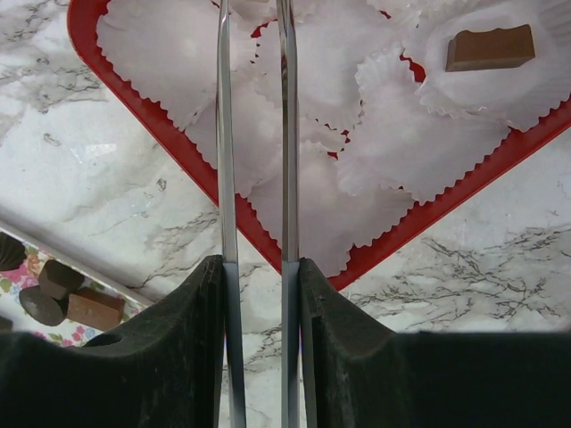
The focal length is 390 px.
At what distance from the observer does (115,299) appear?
0.891 ft

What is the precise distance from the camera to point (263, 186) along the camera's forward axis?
229mm

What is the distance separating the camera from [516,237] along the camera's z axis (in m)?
0.233

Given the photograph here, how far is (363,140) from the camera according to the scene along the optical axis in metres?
0.219

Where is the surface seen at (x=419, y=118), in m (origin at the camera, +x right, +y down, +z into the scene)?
(0.073, -0.052, 0.211)

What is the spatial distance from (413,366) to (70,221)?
282 mm

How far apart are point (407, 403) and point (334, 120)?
188mm

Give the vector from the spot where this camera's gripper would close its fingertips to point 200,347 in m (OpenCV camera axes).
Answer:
(-0.010, 0.010, -0.065)

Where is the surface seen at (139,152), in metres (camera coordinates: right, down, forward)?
(-0.093, -0.039, 0.244)

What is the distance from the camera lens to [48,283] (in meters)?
0.252

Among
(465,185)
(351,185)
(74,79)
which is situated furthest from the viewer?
(74,79)

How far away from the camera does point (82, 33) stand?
0.173 m

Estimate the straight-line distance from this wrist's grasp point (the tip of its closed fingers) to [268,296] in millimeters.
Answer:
120

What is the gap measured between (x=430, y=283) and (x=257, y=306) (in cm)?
11.5

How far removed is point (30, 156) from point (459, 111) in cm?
26.4

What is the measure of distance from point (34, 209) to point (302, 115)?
0.654ft

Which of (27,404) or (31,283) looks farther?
(31,283)

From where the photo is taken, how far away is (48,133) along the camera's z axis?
24.7cm

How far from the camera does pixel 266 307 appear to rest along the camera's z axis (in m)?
0.266

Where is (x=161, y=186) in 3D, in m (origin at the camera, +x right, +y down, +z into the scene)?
(-0.081, -0.018, 0.249)

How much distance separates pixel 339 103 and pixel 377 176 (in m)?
0.046

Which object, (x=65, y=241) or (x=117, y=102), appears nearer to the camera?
(x=117, y=102)

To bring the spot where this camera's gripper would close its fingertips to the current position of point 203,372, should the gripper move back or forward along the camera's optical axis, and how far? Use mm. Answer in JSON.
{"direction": "back", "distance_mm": 62}

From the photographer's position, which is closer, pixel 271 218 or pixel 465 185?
pixel 465 185

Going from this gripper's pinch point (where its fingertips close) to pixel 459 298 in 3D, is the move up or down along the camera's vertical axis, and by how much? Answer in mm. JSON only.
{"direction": "down", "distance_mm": 34}

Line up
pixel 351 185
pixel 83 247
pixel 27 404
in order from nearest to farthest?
1. pixel 27 404
2. pixel 351 185
3. pixel 83 247

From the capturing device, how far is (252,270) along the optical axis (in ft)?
0.851
